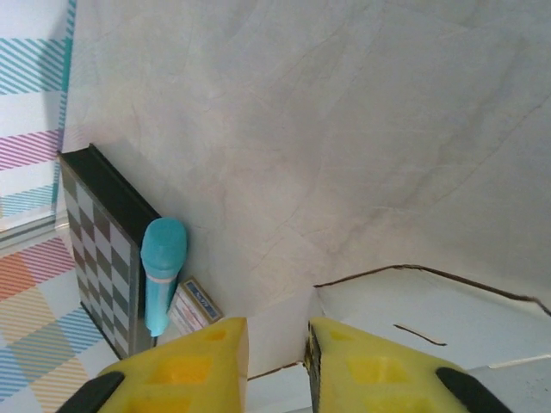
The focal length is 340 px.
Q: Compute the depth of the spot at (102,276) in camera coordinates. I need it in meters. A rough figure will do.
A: 0.47m
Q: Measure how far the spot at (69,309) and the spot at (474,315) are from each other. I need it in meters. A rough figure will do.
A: 0.81m
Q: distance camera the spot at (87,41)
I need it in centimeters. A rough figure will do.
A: 35cm
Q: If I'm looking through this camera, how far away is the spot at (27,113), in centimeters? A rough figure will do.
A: 47cm
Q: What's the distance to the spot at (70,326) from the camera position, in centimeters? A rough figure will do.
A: 72cm
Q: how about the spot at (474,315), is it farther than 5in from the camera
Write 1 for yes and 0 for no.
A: 1
